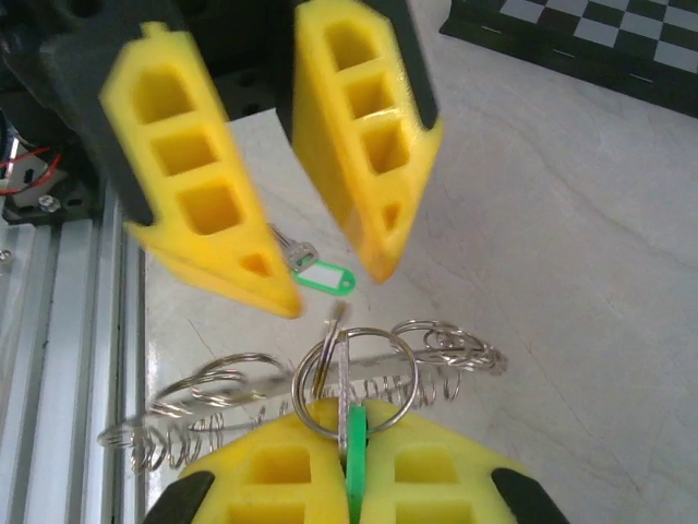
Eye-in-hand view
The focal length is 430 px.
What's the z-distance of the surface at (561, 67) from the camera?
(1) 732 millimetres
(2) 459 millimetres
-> (2) 459 millimetres
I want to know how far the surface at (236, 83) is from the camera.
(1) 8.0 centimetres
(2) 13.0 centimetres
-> (2) 13.0 centimetres
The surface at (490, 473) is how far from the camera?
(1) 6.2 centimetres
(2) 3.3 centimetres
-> (1) 6.2 centimetres
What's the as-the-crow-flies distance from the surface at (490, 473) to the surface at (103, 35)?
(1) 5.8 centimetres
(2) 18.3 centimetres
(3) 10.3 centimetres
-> (3) 10.3 centimetres
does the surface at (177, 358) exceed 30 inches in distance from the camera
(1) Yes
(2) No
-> (2) No
